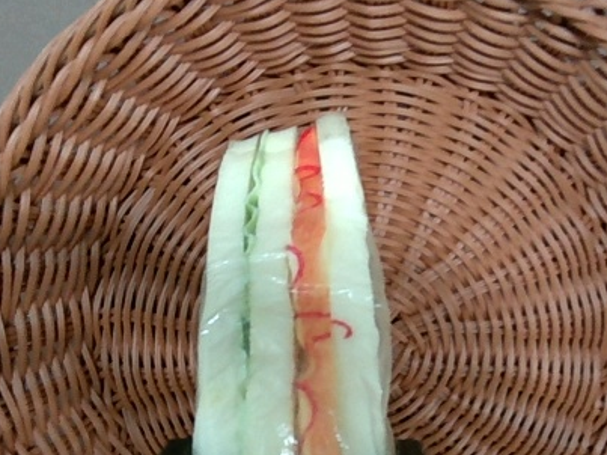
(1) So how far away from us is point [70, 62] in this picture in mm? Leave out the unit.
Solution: 196
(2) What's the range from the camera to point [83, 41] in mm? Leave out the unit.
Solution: 194
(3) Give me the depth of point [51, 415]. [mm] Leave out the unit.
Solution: 231
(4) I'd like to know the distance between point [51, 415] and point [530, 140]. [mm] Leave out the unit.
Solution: 217
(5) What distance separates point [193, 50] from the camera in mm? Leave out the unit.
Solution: 212
